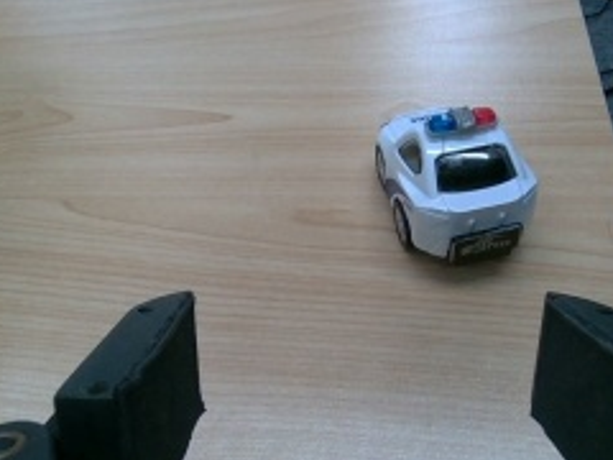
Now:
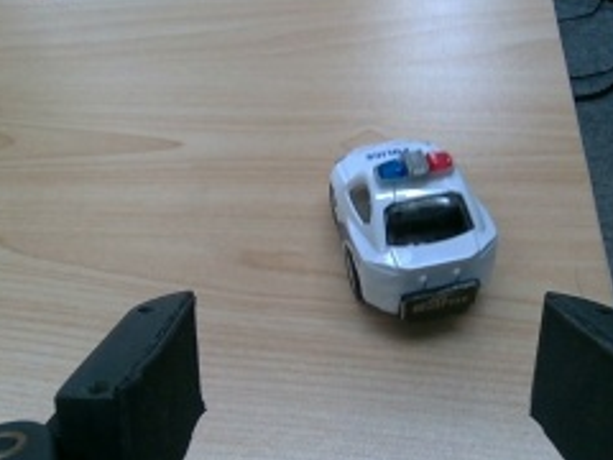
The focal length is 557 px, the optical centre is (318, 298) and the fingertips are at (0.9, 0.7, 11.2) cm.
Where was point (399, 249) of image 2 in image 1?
[449, 194]
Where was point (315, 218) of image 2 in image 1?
[361, 179]
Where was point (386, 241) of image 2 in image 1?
[437, 188]
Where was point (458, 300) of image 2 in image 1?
[502, 243]
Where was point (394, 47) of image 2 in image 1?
[425, 27]
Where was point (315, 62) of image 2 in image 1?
[351, 42]
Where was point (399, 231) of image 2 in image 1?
[448, 179]
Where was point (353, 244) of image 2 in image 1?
[405, 193]
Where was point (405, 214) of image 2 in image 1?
[453, 165]
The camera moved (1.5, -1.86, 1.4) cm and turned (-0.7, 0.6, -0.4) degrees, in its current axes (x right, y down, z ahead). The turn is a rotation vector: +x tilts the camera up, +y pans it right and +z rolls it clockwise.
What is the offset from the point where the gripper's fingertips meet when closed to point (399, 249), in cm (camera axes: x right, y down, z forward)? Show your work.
Match in image 1: (449, 194)
Lens distortion: small
With the camera's turn undone = (449, 194) rotated by (0.7, -0.6, 0.4) degrees = (444, 188)
Disparity in y = 188 - 249 = -61 px
Pixels from centre = 188 - 298 = -110 px
Depth = (focal length × move down - pixels from centre × move ahead) / disparity = (557 × (-1.86) - (-110) × 1.4) / (-61) = (-1036.02 - (-154)) / (-61) = -882.02 / (-61) = 14.5 cm
Right of the camera = (x - centre x) × depth / focal length = (399 - 318) × 14.5 / 557 = 2.1 cm
Down from the camera = (y - centre y) × depth / focal length = (249 - 298) × 14.5 / 557 = -1.3 cm
Offset = (right, down, depth) - fingertips = (2.1, -1.3, 14.5) - (0.9, 0.7, 11.2) = (1.2, -2.0, 3.3) cm
Between the fingers? no
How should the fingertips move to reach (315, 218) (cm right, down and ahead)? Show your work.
Match in image 1: (361, 179)
Lens distortion: small
With the camera's turn undone = (361, 179) rotated by (0.7, -0.6, 0.4) degrees = (356, 172)
Disparity in y = 172 - 218 = -46 px
Pixels from centre = 172 - 298 = -126 px
Depth = (focal length × move down - pixels from centre × move ahead) / disparity = (557 × (-1.86) - (-126) × 1.4) / (-46) = (-1036.02 - (-176.4)) / (-46) = -859.62 / (-46) = 18.7 cm
Right of the camera = (x - centre x) × depth / focal length = (315 - 318) × 18.7 / 557 = -0.1 cm
Down from the camera = (y - centre y) × depth / focal length = (218 - 298) × 18.7 / 557 = -2.7 cm
Offset = (right, down, depth) - fingertips = (-0.1, -2.7, 18.7) - (0.9, 0.7, 11.2) = (-1.0, -3.4, 7.5) cm
Between the fingers? no
